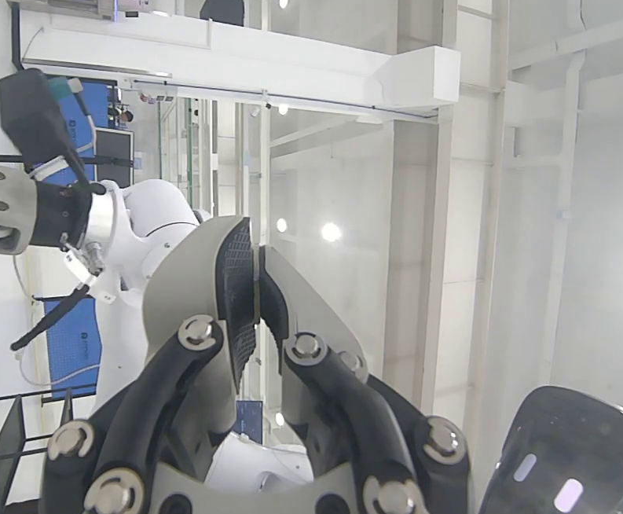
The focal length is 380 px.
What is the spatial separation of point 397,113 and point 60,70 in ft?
11.671

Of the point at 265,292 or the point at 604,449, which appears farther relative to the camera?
the point at 604,449

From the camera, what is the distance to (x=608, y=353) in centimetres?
374.7

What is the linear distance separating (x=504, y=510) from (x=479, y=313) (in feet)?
14.056

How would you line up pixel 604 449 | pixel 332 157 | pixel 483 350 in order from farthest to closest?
pixel 332 157 > pixel 483 350 > pixel 604 449

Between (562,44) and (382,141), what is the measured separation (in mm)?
1883

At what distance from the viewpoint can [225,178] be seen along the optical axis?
5.618 meters

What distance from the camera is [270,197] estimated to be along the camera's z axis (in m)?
5.721

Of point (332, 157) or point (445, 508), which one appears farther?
point (332, 157)

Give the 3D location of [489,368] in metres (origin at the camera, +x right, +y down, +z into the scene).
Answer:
(2.009, 1.263, 4.577)

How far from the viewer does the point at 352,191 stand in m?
4.928

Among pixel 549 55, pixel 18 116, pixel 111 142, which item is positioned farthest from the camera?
pixel 549 55

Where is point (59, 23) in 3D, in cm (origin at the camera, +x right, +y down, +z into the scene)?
(-236.1, -222.1, 308.4)

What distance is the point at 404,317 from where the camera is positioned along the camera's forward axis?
4806 millimetres

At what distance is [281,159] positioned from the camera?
5578 millimetres

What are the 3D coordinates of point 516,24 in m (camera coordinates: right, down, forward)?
(2.140, -2.423, 4.029)

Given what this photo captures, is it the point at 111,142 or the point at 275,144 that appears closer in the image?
the point at 111,142

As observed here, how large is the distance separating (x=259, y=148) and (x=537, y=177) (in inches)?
133.28

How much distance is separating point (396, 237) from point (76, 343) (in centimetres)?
384.9

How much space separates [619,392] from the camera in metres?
3.704

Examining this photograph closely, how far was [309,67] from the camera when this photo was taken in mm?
4174

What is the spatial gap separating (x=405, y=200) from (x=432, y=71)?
1.417 meters

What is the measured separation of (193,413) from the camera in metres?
0.085
